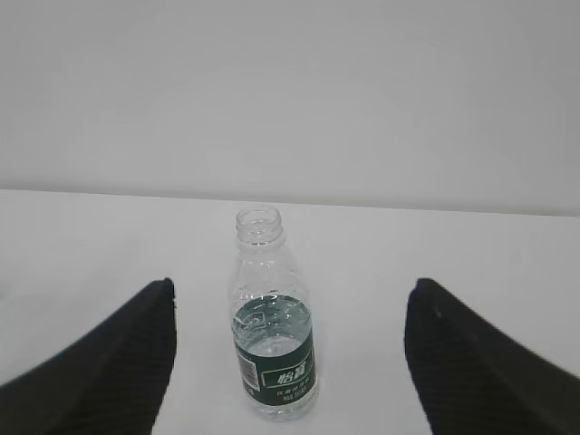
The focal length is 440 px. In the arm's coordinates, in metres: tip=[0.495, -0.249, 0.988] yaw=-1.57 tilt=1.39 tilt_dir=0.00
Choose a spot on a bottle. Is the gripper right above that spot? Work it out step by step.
Bottle: pixel (272, 317)
Where the gripper would land: below the picture
Gap right in the picture ≈ -0.008 m
Gap up in the picture ≈ 0.116 m
Picture right, in the arm's axes = (cos(yaw), sin(yaw)) = (cos(-1.57), sin(-1.57)) = (0.001, -1.000)
Picture up, in the arm's axes = (-sin(yaw), cos(yaw)) = (1.000, 0.001)
Move = gap right * picture right + gap up * picture up = -0.008 * (0.001, -1.000) + 0.116 * (1.000, 0.001) = (0.116, 0.008) m
Goal = tip + move = (0.495, -0.249) + (0.116, 0.008) = (0.611, -0.241) m
Distance to move = sqrt(0.116^2 + 0.008^2) = 0.116 m
Lined up (within 0.02 m)? 0.116 >= 0.02, so no
